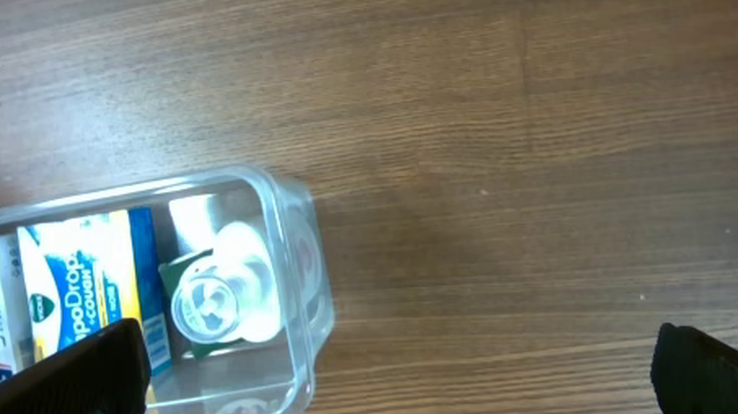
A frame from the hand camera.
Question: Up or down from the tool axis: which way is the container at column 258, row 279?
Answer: down

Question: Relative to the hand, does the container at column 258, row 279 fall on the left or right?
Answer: left

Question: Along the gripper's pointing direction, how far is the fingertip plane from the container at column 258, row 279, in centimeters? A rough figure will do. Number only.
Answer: 18

